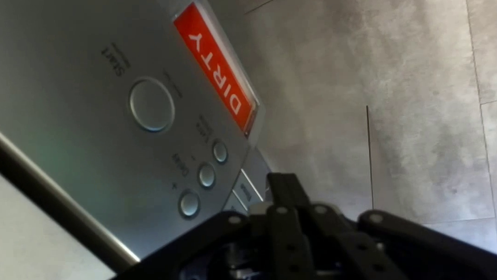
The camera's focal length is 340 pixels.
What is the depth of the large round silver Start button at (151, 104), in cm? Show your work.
Physical size ≈ 2.2 cm
Opposite edges: (142, 78), (160, 131)
Size in pixels = √((160 − 142)² + (131 − 78)²) = 56 px
Distance from the camera = focal length × physical size ÷ size in pixels = 340 × 2.2 ÷ 56 = 13.4 cm
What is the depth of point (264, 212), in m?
0.137
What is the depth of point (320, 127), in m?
0.936
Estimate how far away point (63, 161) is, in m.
0.107
